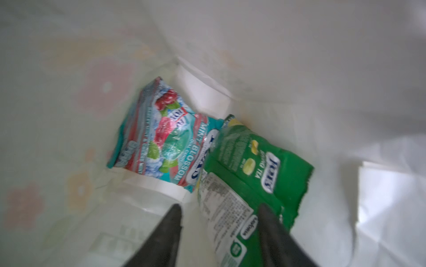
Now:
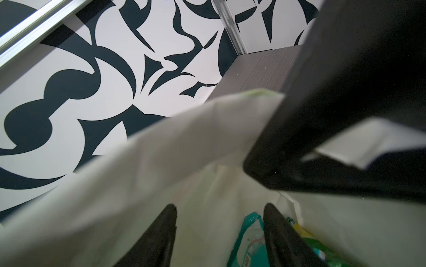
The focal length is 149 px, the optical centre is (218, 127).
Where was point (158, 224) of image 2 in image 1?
on the gripper
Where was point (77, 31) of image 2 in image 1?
out of view
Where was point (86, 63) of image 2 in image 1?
out of view
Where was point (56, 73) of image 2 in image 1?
out of view
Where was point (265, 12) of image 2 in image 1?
out of view
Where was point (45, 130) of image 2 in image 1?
out of view
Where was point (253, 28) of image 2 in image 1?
out of view
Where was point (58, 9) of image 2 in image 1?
out of view
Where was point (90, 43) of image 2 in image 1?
out of view
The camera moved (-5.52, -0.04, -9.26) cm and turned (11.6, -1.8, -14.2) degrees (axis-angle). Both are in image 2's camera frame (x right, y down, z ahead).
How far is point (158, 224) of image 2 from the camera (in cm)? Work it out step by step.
In image 1: it moves with the camera, so can't triangulate
Depth by eye ≈ 7.3 cm
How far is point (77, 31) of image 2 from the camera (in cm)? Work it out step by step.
In image 1: out of view, so can't triangulate
Depth by eye ≈ 36.5 cm
